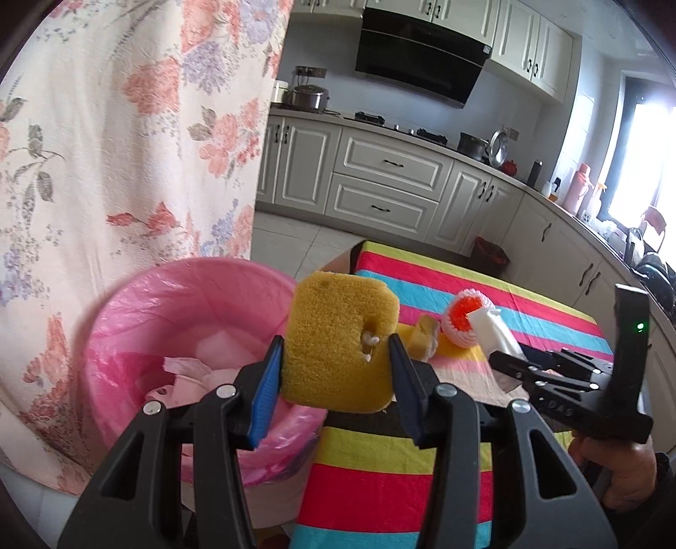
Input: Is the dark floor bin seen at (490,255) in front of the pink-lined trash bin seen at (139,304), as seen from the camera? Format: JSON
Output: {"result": false}
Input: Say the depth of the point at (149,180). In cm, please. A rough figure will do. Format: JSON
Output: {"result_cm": 21}
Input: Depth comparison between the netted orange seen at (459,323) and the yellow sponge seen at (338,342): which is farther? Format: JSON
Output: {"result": "netted orange"}
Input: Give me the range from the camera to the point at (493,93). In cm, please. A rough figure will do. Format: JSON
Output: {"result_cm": 144}
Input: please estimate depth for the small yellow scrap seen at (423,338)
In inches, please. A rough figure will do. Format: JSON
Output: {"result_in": 11}
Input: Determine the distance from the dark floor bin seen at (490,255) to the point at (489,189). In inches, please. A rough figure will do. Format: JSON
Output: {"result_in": 18}
